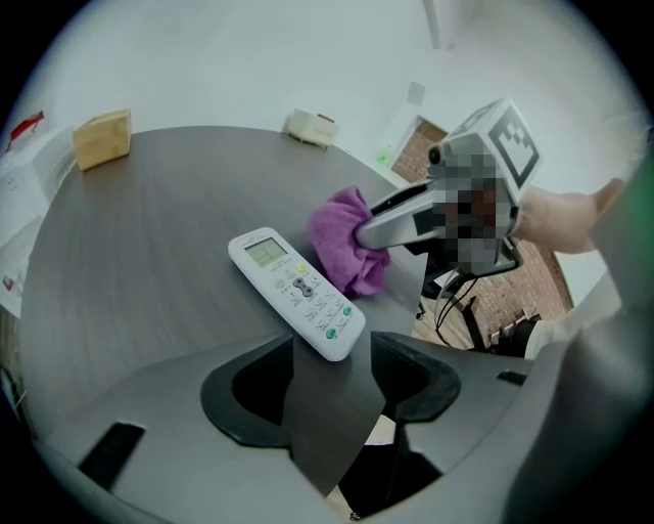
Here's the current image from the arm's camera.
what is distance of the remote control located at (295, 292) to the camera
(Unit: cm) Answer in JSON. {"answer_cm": 11.1}
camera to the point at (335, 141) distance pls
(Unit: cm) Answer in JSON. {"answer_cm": 89.3}
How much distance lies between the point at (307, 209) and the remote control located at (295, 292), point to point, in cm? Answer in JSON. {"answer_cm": 15.7}
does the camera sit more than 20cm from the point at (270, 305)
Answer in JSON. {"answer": false}
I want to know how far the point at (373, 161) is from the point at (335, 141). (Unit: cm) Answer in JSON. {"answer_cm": 72.6}
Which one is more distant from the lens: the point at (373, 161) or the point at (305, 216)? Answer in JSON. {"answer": "point at (373, 161)"}
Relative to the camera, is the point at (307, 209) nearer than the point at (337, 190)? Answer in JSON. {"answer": true}
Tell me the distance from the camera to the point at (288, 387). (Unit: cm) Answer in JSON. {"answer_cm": 8.3}
